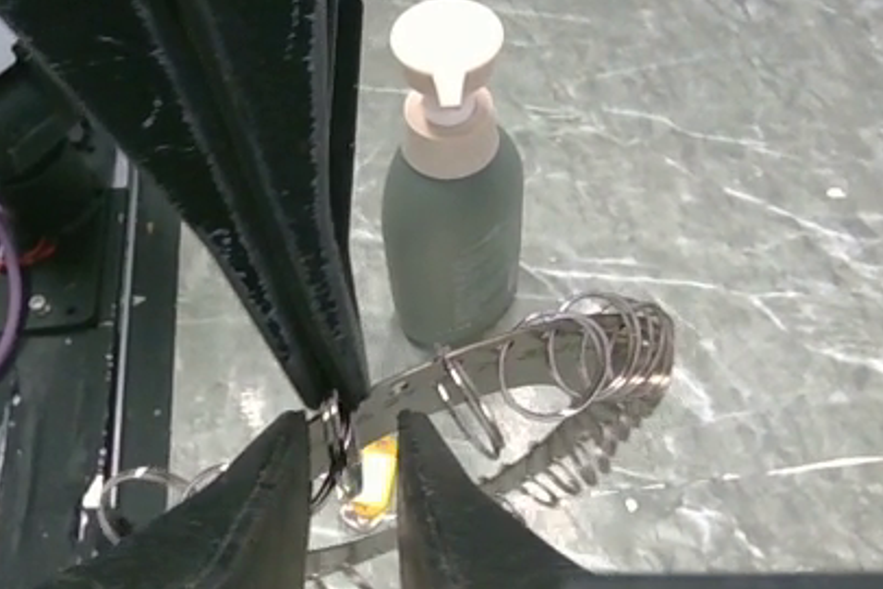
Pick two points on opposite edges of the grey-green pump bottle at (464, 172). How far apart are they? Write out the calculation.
Physical span ≈ 6.9 cm
Edge pixels: (389, 172), (522, 172)
Apparent span = 522 - 389 = 133 px
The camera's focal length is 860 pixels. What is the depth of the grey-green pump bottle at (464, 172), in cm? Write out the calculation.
Depth = focal length × physical span / apparent span = 860 × 6.9 / 133 = 44.6 cm
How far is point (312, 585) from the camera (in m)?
0.454
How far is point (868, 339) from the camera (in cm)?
49.5
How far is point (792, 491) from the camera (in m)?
0.454
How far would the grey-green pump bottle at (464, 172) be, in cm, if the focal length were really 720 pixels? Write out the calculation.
Depth = focal length × physical span / apparent span = 720 × 6.9 / 133 = 37.4 cm
